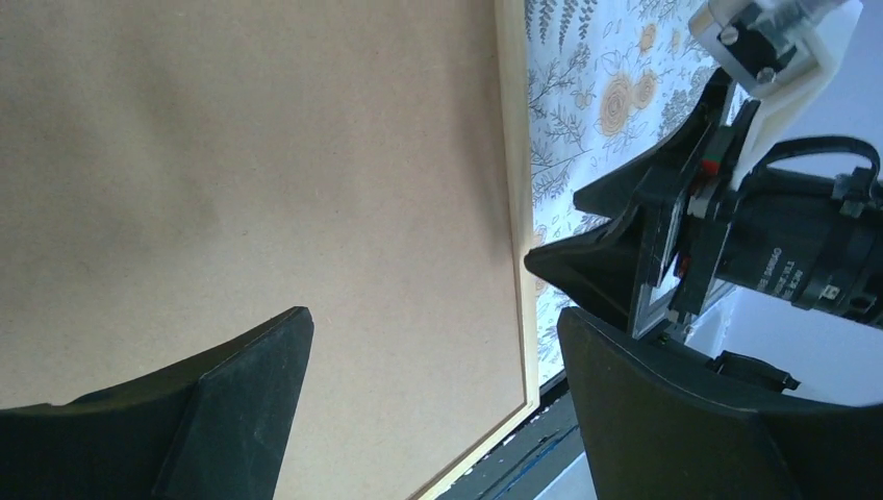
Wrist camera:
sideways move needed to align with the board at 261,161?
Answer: left by 71 millimeters
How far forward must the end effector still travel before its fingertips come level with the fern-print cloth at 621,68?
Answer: approx. 231 millimeters
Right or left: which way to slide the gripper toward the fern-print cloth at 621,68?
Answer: right
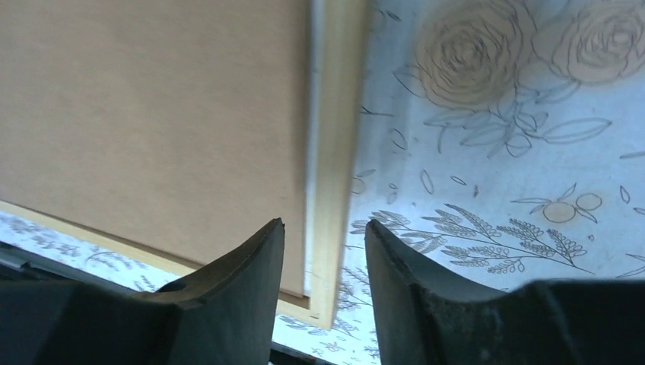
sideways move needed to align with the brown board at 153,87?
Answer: left by 94 millimeters
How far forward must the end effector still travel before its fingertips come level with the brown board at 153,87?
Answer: approx. 75 millimeters
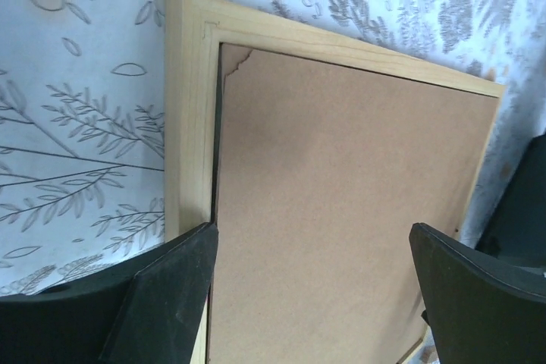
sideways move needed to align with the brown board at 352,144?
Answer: right by 23 millimeters
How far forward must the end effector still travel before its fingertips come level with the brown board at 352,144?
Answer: approx. 85 millimeters
